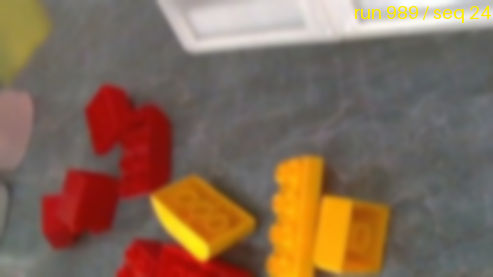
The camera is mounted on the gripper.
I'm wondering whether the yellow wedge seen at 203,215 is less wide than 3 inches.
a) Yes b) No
a
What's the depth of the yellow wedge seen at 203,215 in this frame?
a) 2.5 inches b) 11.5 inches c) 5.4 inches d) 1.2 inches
b
